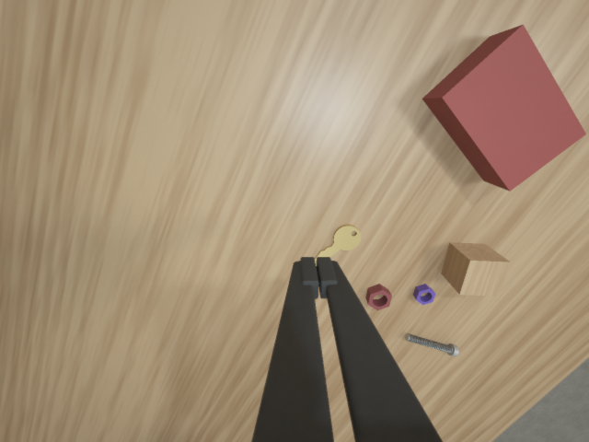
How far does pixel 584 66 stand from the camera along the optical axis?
162 millimetres

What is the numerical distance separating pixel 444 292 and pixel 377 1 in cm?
19.6

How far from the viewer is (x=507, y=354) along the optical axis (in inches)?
9.53

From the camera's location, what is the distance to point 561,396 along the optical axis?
1.154 metres

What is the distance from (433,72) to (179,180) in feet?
0.544

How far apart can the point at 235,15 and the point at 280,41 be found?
27mm

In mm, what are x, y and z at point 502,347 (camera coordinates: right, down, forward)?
(174, 106, 239)

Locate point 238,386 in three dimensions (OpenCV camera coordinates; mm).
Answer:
(-49, 147, 254)

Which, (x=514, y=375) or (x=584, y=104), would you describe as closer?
(x=584, y=104)

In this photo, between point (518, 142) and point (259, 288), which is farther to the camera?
point (259, 288)

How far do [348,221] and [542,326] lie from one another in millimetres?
187

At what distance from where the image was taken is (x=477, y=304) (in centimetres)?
22.3

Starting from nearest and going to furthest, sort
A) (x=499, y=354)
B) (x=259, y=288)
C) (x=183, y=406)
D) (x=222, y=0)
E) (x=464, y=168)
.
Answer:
(x=222, y=0), (x=464, y=168), (x=259, y=288), (x=499, y=354), (x=183, y=406)

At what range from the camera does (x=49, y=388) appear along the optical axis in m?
0.254

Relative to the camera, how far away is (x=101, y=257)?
20.5cm

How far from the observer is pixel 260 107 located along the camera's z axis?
0.554 feet

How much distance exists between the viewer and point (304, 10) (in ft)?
0.497

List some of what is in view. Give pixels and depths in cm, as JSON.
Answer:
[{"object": "key", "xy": [341, 241], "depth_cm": 19.9}, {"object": "nut", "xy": [380, 301], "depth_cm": 21.7}, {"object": "block", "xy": [474, 269], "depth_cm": 18.1}, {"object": "bolt", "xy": [433, 344], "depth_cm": 22.9}]
